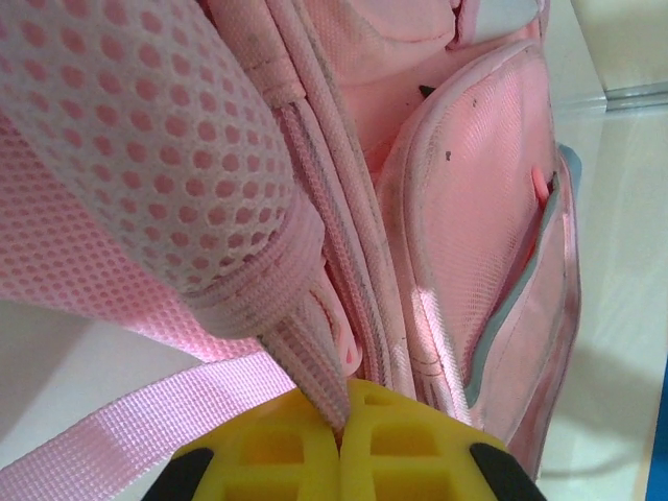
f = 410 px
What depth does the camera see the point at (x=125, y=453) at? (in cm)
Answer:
12.5 cm
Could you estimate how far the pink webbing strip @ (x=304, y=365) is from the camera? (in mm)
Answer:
68 mm
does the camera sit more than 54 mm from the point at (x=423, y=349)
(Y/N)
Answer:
Y
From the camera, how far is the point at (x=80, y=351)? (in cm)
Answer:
15.2 cm
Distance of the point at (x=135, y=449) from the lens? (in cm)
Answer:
12.7 cm
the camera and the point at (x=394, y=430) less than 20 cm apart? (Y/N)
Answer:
Y
